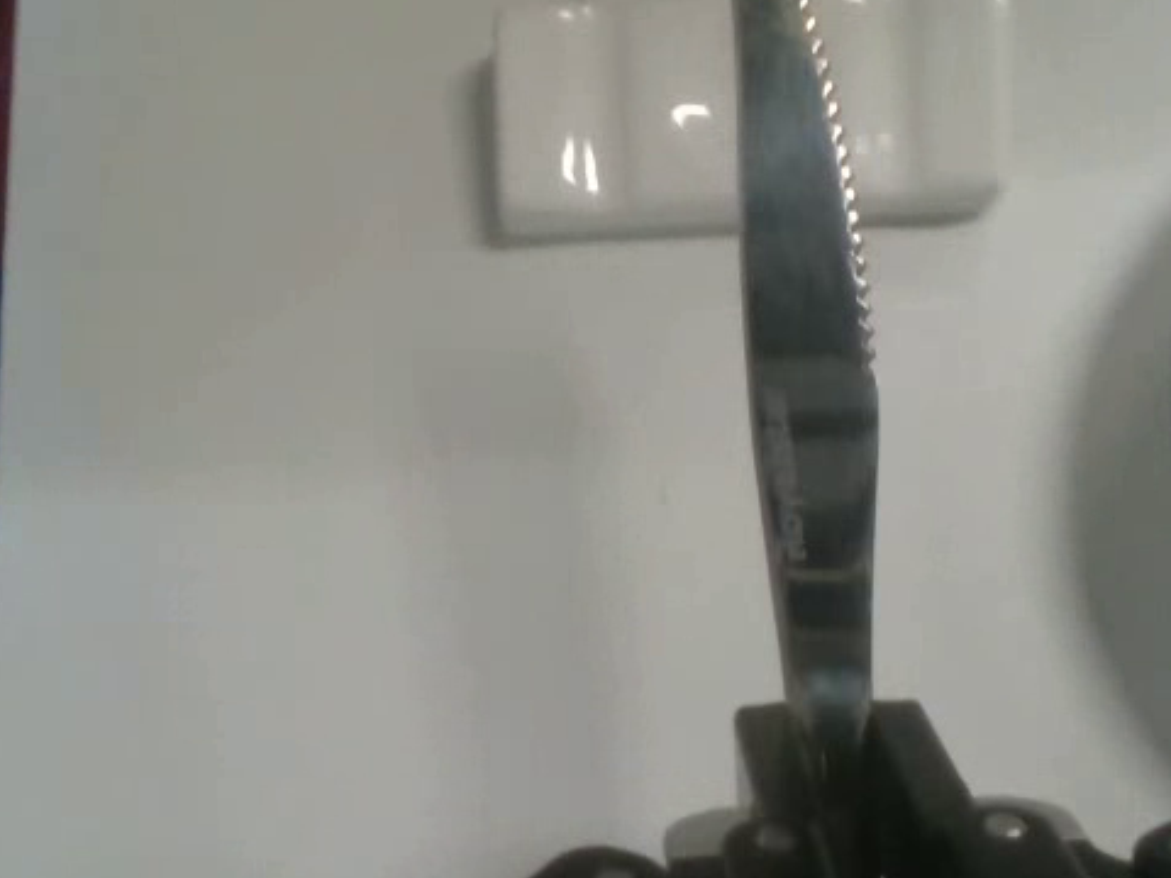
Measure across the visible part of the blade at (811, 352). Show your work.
True span ≈ 1.3 cm
Opposite edges: (747, 358), (869, 348)
Span in pixels = √((869 - 747)² + (358 - 348)²) = 122 px
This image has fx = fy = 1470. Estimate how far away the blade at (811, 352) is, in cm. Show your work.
Depth = focal length × true span / span in pixels = 1470 × 1.3 / 122 = 15.7 cm
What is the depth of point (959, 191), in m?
0.298
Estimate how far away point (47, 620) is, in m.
0.319
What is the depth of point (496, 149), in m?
0.306
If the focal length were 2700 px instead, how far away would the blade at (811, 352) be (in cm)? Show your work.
Depth = focal length × true span / span in pixels = 2700 × 1.3 / 122 = 28.8 cm
